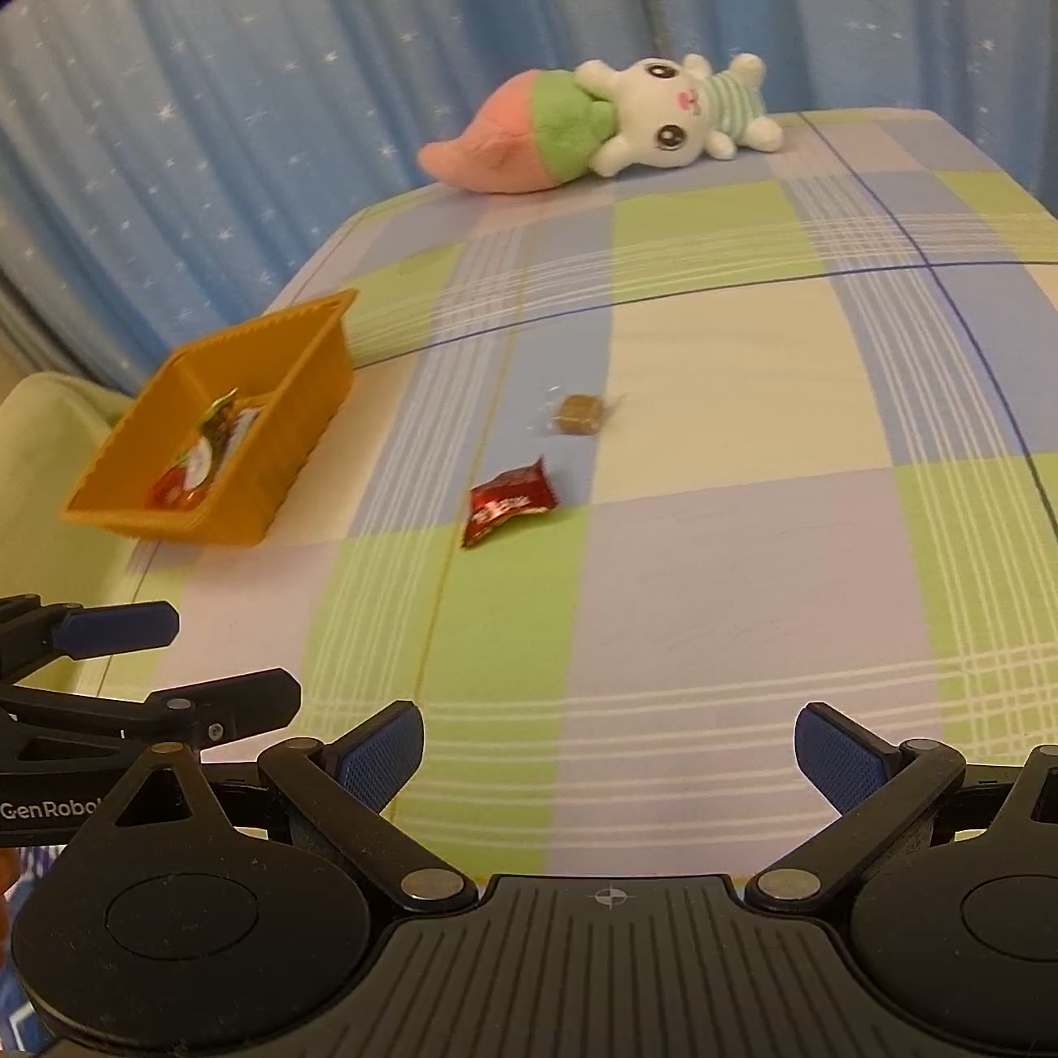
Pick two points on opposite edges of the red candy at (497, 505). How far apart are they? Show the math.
Physical size ≈ 4.5 cm
Edge pixels: (467, 519), (550, 482)
Size in the image = sqrt((550 - 467)^2 + (519 - 482)^2) = 91 px
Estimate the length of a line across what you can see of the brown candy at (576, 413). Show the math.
Physical size ≈ 2.7 cm
Edge pixels: (555, 412), (605, 416)
Size in the image = sqrt((605 - 555)^2 + (416 - 412)^2) = 50 px
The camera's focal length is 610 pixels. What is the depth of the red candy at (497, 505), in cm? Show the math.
Depth = focal length * physical size / size in the image = 610 * 4.5 / 91 = 30.2 cm
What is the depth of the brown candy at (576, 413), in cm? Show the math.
Depth = focal length * physical size / size in the image = 610 * 2.7 / 50 = 32.9 cm
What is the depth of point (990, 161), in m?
0.405
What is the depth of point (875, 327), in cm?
31.4
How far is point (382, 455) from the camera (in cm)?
36.4
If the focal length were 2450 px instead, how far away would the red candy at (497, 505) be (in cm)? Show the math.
Depth = focal length * physical size / size in the image = 2450 * 4.5 / 91 = 121.2 cm
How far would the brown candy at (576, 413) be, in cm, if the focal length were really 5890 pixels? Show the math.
Depth = focal length * physical size / size in the image = 5890 * 2.7 / 50 = 318.1 cm
